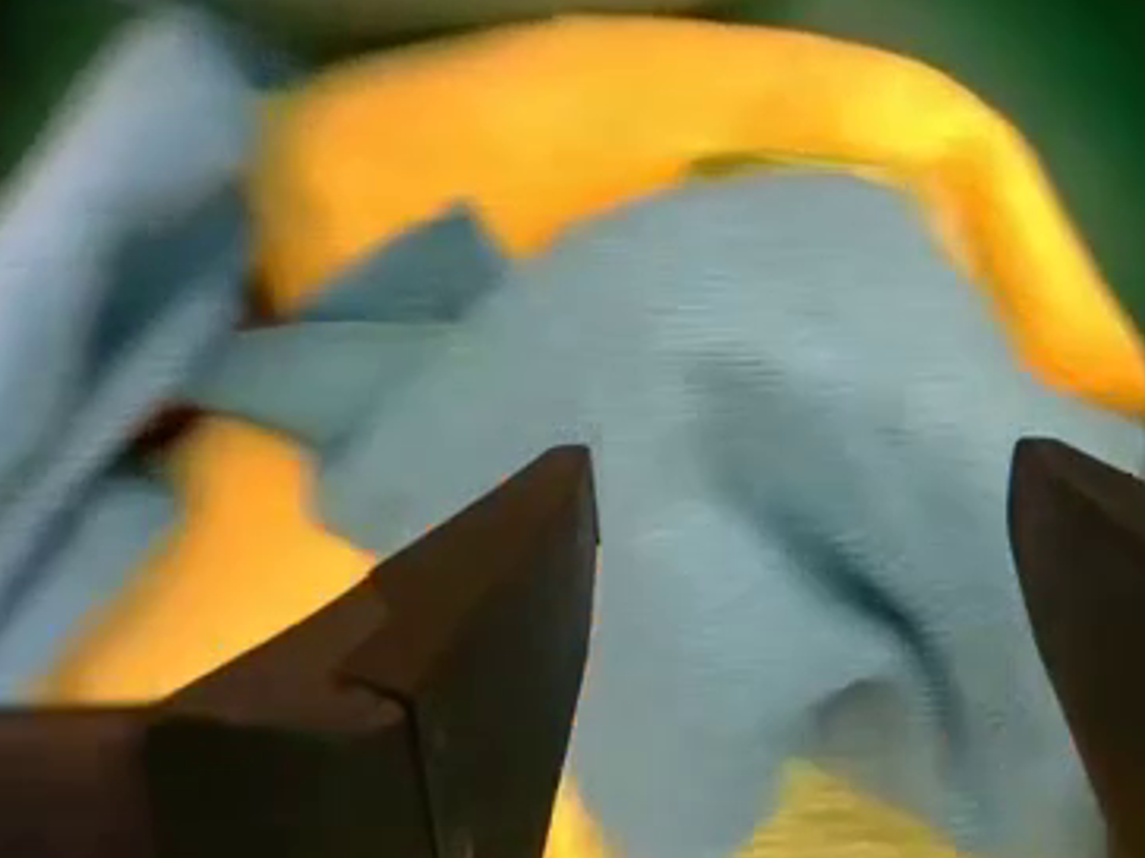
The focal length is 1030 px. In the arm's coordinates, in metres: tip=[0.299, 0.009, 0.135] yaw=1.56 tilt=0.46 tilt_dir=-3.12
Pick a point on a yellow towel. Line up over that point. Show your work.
Yellow towel: at (645, 130)
Spot straight below the gripper: (775, 490)
Error right in the image ≈ -0.023 m
Error up in the image ≈ 0.071 m
Image right, in the arm's axes = (cos(yaw), sin(yaw)) = (cos(1.56), sin(1.56)) = (0.011, 1.000)
Image up, in the arm's axes = (-sin(yaw), cos(yaw)) = (-1.000, 0.011)
Move = error right × image right + error up × image up = -0.023 × (0.011, 1.000) + 0.071 × (-1.000, 0.011) = (-0.071, -0.022) m
Goal = tip + move = (0.299, 0.009) + (-0.071, -0.022) = (0.228, -0.013) m
Distance to move = √((-0.071)² + (-0.022)²) = 0.074 m
Lined up already (within 0.02 m)? 0.074 ≥ 0.02, so no
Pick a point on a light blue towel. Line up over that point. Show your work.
Light blue towel: at (736, 402)
Spot straight below the gripper: (775, 490)
Error right in the image ≈ -0.005 m
Error up in the image ≈ 0.013 m
Image right, in the arm's axes = (cos(yaw), sin(yaw)) = (cos(1.56), sin(1.56)) = (0.011, 1.000)
Image up, in the arm's axes = (-sin(yaw), cos(yaw)) = (-1.000, 0.011)
Move = error right × image right + error up × image up = -0.005 × (0.011, 1.000) + 0.013 × (-1.000, 0.011) = (-0.013, -0.005) m
Goal = tip + move = (0.299, 0.009) + (-0.013, -0.005) = (0.286, 0.004) m
Distance to move = √((-0.013)² + (-0.005)²) = 0.014 m
Lined up already (within 0.02 m)? 0.014 < 0.02, so yes
